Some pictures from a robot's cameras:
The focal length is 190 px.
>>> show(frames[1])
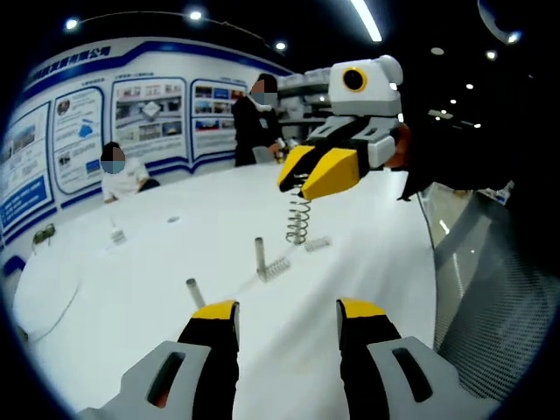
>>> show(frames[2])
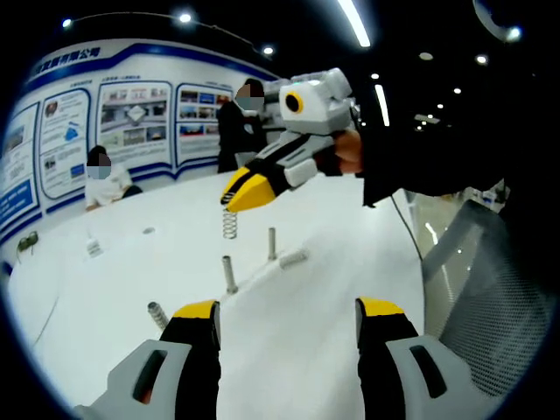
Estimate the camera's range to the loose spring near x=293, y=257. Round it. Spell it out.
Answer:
Thirty-one centimetres.
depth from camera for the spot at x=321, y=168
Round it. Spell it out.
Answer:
Twenty centimetres.
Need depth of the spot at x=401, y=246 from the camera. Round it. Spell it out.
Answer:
Thirty-five centimetres.
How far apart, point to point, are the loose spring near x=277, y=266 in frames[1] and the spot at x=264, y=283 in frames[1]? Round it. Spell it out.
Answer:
Four centimetres.
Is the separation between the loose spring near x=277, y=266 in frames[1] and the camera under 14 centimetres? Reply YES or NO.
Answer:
NO.
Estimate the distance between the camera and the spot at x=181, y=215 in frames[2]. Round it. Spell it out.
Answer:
Fifty centimetres.
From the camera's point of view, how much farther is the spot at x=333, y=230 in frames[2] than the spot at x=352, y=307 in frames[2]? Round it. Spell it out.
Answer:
Twenty-two centimetres.
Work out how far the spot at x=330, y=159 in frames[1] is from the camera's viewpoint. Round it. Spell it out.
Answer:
Twelve centimetres.
